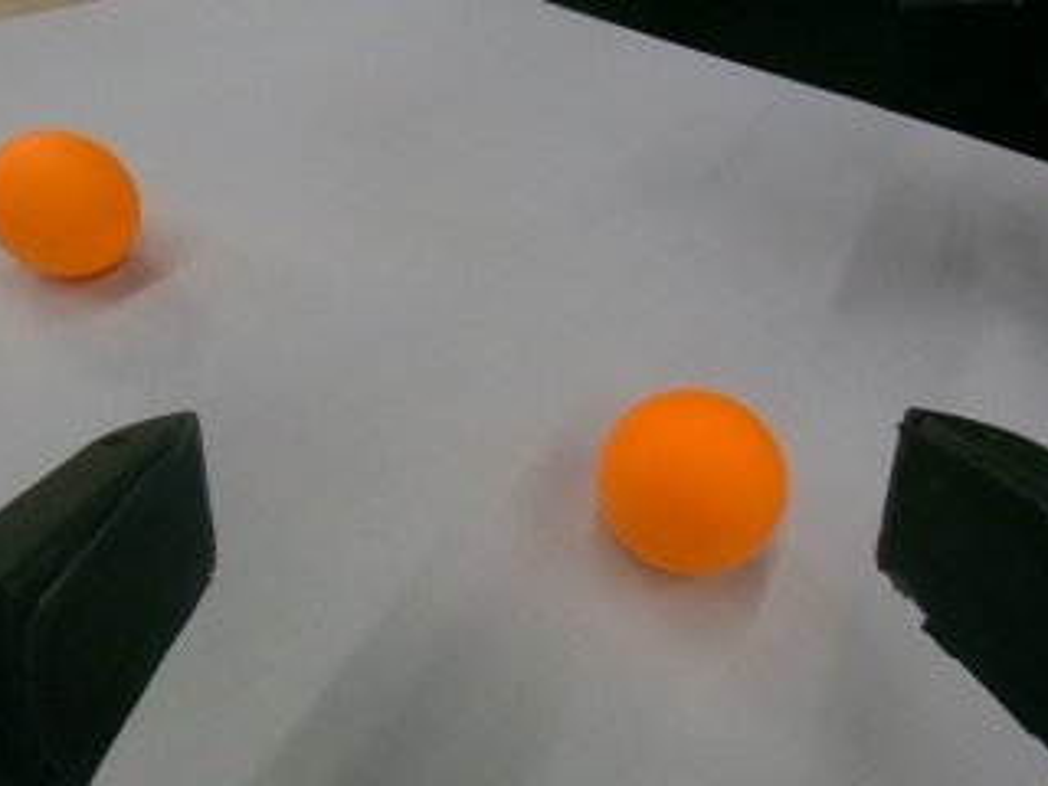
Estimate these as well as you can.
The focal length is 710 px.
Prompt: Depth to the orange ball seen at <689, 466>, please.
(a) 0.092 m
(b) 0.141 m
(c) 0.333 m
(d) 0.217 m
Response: b

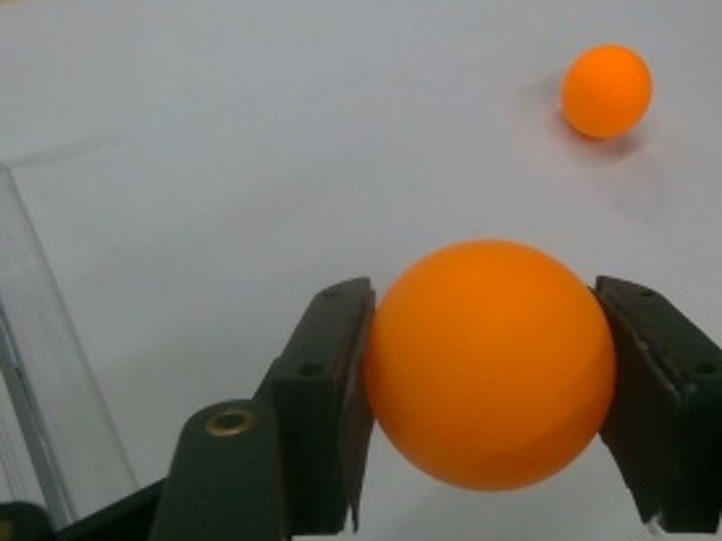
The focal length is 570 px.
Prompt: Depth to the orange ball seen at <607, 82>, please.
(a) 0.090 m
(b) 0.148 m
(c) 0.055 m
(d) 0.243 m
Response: d

